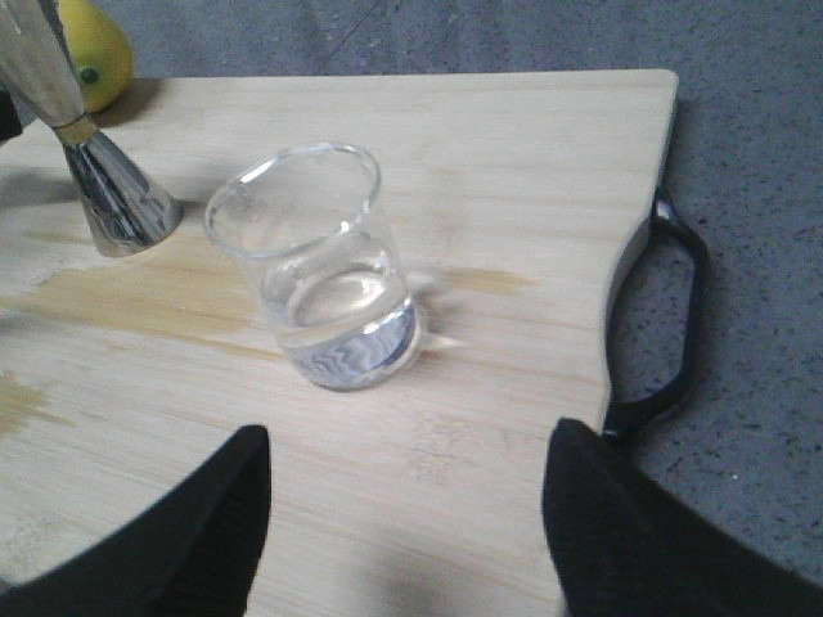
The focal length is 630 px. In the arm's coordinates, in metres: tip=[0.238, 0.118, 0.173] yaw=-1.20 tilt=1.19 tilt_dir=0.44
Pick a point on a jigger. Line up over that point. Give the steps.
Jigger: pixel (130, 211)
Spot straight below the gripper: (457, 565)
Error right in the picture ≈ -0.122 m
Error up in the picture ≈ 0.155 m
Picture right, in the arm's axes = (cos(yaw), sin(yaw)) = (cos(-1.20), sin(-1.20)) = (0.362, -0.932)
Picture up, in the arm's axes = (-sin(yaw), cos(yaw)) = (0.932, 0.362)
Move = error right × picture right + error up × picture up = -0.122 × (0.362, -0.932) + 0.155 × (0.932, 0.362) = (0.100, 0.170) m
Goal = tip + move = (0.238, 0.118) + (0.100, 0.170) = (0.338, 0.288) m
Length of the move = √(0.100² + 0.170²) = 0.197 m
Lined up to begin with (within 0.02 m)? 0.197 ≥ 0.02, so no
